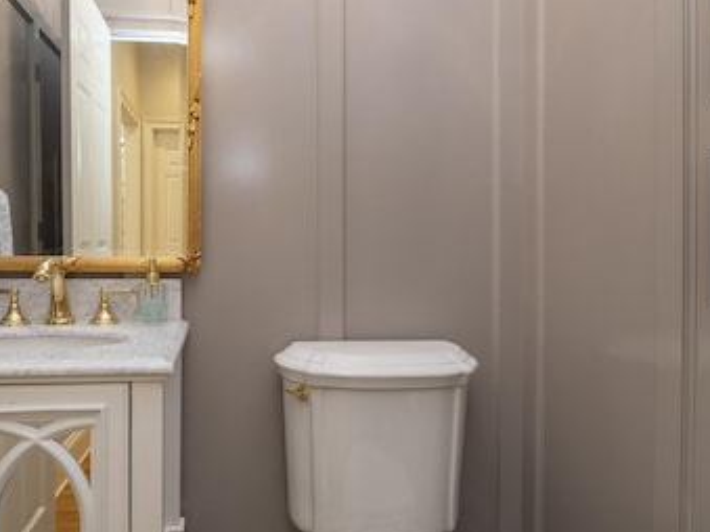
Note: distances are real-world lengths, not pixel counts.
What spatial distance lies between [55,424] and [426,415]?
811 mm

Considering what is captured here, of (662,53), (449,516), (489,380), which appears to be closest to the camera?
(662,53)

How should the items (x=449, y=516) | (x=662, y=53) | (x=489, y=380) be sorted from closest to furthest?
(x=662, y=53) → (x=449, y=516) → (x=489, y=380)

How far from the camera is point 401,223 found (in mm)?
1684

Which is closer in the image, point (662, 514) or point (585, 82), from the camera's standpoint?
point (662, 514)

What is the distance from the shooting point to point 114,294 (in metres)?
1.51

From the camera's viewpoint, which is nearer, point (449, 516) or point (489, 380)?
point (449, 516)

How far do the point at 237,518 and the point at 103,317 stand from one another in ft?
2.05

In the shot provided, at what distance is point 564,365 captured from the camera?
1.61m

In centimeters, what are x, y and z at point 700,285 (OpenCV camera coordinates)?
(60, 3, 119)

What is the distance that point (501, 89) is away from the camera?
68.4 inches

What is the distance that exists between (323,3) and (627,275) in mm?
973

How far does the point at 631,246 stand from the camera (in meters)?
1.37

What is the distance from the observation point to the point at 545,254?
1686mm

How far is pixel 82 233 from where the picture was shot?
4.90 ft

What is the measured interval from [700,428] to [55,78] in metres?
1.56

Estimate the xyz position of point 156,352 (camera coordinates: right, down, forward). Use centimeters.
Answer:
(-35, 15, 106)

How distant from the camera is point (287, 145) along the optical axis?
1605mm

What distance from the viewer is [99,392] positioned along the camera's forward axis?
955mm

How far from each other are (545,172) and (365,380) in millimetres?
730

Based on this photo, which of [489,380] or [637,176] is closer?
[637,176]

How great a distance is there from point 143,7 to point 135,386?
3.32 ft

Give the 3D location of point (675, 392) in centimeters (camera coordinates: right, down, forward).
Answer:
(58, 23, 125)
